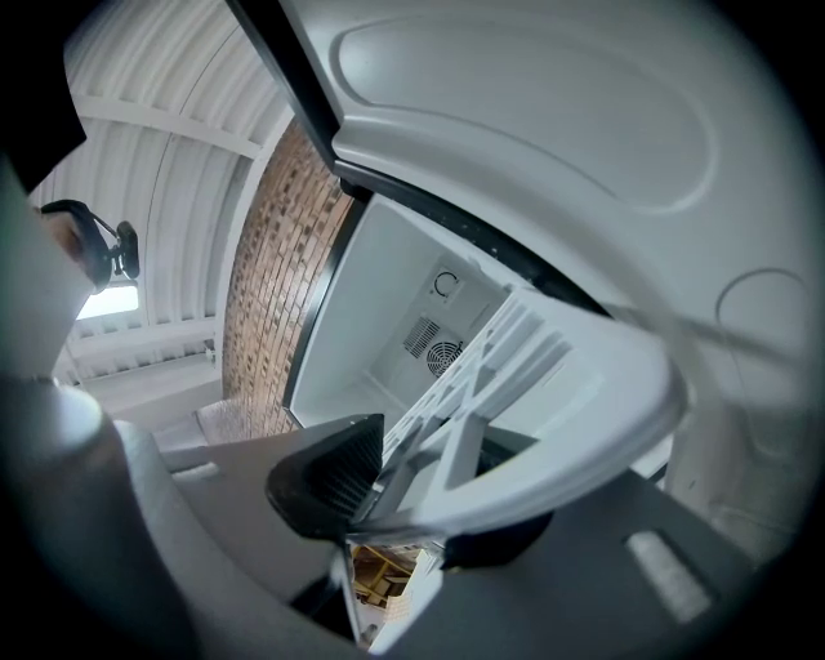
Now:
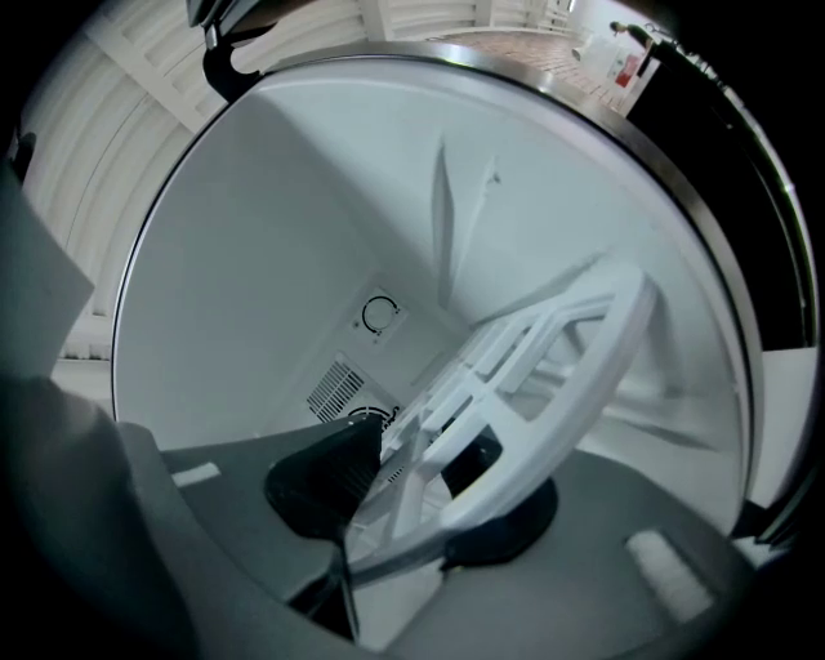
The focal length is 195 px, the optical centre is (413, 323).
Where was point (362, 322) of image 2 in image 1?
[435, 290]
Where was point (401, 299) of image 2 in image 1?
[459, 273]
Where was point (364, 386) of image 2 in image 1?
[440, 330]
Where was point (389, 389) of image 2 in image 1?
[457, 331]
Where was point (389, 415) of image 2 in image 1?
[457, 347]
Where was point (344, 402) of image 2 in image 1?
[428, 341]
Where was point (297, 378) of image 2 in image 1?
[395, 330]
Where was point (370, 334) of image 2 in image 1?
[441, 297]
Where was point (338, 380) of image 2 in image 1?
[423, 328]
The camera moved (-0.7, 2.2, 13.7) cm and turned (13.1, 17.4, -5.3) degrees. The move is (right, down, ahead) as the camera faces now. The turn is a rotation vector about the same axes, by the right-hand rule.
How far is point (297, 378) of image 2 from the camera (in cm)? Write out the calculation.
Match in image 1: (395, 330)
Lens distortion: too large to triangulate
Estimated depth ≈ 24.6 cm
